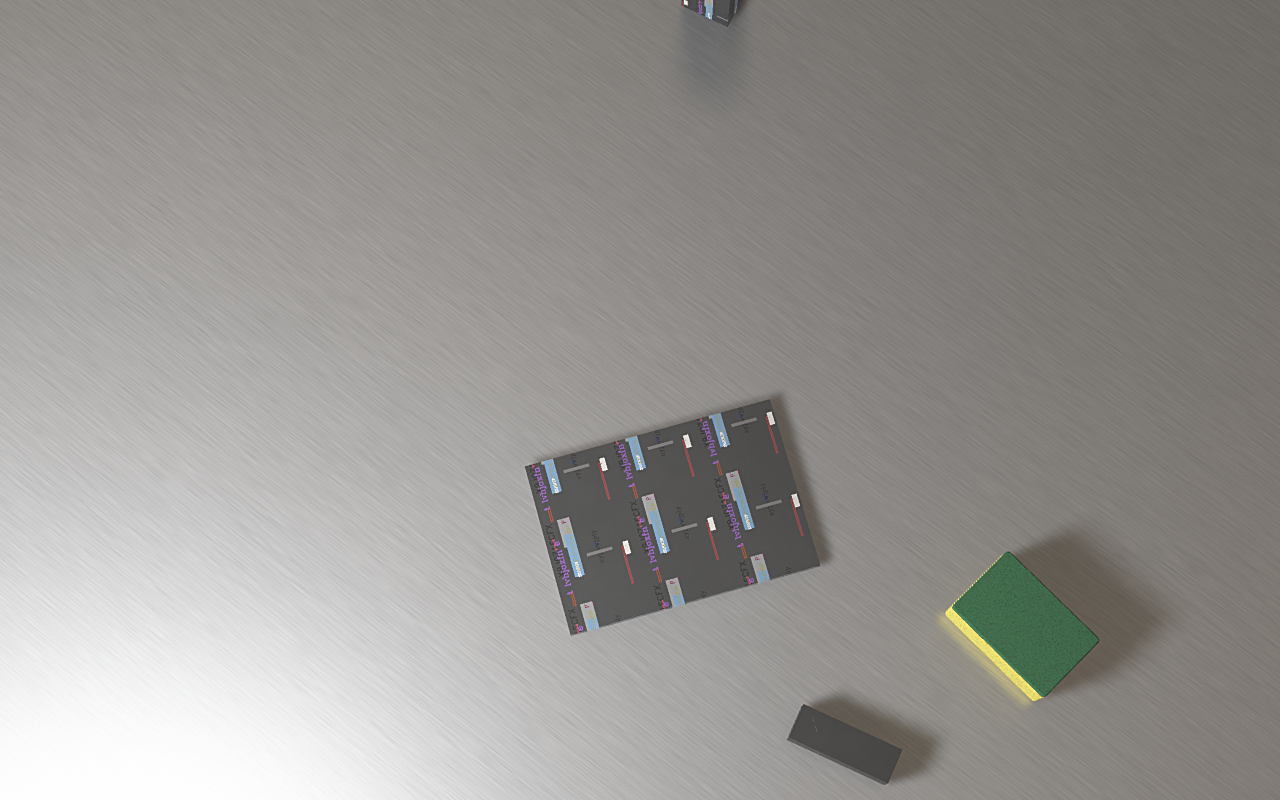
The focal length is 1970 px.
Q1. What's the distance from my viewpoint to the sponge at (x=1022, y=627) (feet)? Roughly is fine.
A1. 5

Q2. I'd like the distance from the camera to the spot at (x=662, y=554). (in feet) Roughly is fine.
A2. 5

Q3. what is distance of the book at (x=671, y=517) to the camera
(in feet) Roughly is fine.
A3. 5

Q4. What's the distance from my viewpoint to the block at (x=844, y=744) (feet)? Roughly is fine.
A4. 5

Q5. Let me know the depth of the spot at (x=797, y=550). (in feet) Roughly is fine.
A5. 5

